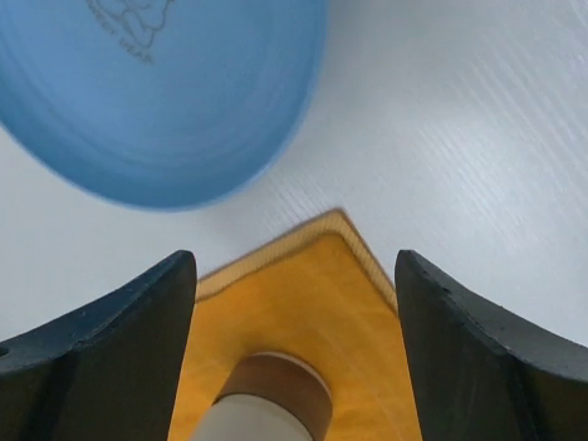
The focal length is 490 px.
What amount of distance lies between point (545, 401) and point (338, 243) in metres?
0.187

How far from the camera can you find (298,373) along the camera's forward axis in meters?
0.291

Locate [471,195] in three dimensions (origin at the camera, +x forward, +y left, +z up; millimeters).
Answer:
(214, -78, 11)

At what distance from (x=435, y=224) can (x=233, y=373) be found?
15.5 cm

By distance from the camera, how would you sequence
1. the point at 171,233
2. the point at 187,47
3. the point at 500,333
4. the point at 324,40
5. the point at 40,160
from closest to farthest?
the point at 500,333, the point at 324,40, the point at 187,47, the point at 40,160, the point at 171,233

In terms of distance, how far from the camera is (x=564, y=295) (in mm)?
223

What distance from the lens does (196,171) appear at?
245 millimetres

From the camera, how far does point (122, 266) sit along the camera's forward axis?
317 millimetres

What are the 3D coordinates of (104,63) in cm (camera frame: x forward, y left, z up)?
(24.1, 9.4, 7.8)

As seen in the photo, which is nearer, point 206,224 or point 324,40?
point 324,40

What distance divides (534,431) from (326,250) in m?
0.188

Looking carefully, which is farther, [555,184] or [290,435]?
[290,435]

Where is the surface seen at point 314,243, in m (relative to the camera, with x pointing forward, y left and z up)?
(0.252, -0.011, -0.011)

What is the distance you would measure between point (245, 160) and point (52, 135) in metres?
0.111

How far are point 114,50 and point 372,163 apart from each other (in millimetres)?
136

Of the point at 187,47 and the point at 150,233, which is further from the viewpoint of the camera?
the point at 150,233

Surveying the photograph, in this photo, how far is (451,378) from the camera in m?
0.099

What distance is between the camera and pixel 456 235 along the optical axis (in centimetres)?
22.7

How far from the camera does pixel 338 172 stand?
0.759 ft

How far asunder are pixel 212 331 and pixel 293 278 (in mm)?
78

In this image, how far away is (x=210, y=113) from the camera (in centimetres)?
23.2

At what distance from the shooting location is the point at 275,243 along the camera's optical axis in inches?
10.35

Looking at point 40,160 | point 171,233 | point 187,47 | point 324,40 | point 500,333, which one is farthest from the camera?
point 171,233
